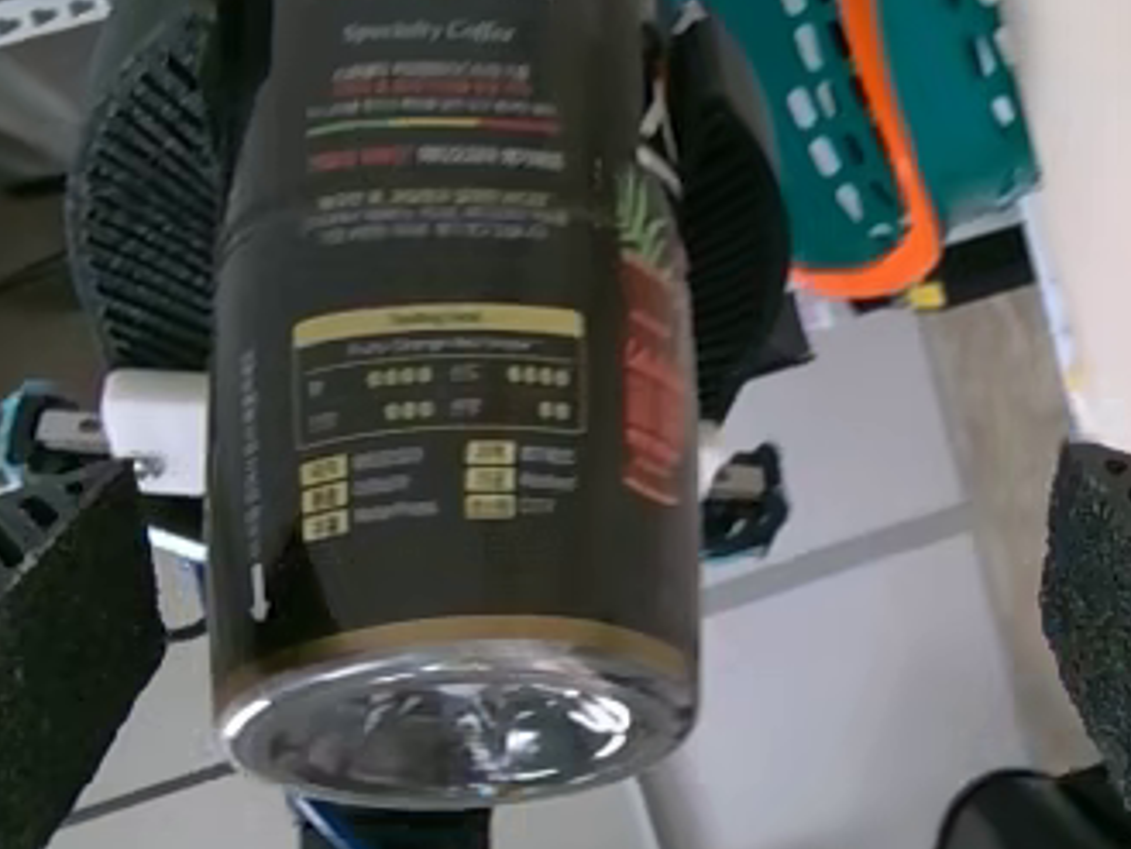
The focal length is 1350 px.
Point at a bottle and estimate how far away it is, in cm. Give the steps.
Location: (462, 342)
Edges: (214, 343), (692, 343)
Size in the image = 692 - 214 = 478 px
Actual size ≈ 6.0 cm
Distance from the camera = focal length · actual size / size in the image = 1350 · 6.0 / 478 = 16.9 cm
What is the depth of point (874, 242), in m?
0.695
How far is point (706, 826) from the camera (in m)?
2.886
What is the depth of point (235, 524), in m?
0.158
